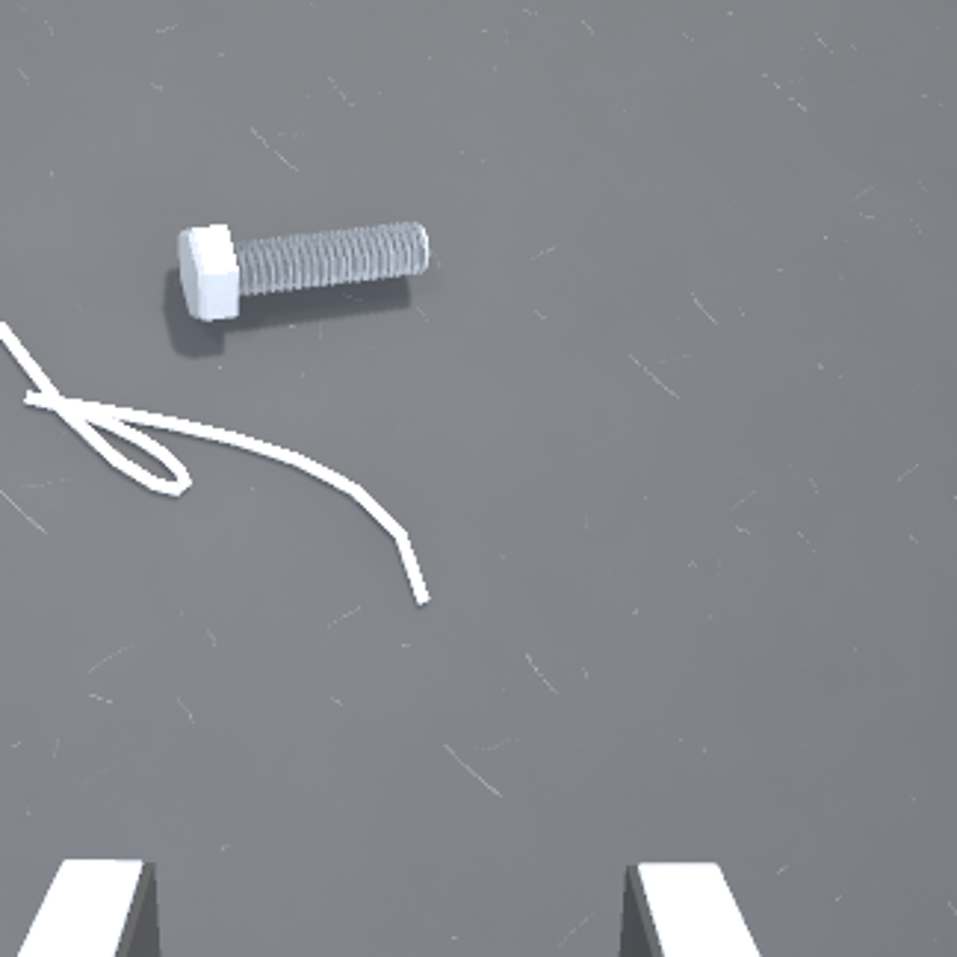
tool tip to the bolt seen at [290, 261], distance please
approx. 306 mm

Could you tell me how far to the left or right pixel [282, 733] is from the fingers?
35 mm to the left

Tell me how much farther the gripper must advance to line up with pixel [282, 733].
approx. 219 mm

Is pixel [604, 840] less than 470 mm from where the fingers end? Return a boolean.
true

